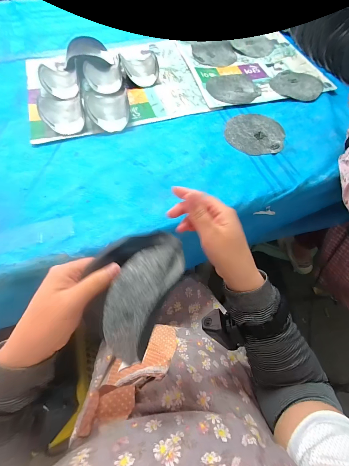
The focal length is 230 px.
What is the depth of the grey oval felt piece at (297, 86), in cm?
67.8
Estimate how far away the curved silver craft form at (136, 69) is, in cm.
66.8
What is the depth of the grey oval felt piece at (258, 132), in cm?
57.8
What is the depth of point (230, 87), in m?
0.66
